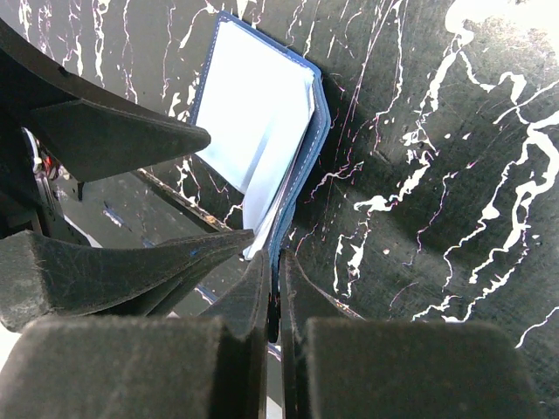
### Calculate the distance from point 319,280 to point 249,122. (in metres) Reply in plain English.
About 0.118 m.

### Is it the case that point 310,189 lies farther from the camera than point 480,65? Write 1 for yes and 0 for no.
1

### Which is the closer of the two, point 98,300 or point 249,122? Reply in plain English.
The nearer one is point 98,300.

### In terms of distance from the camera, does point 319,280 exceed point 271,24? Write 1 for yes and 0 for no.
1

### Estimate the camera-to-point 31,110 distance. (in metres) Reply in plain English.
Depth: 0.135 m.

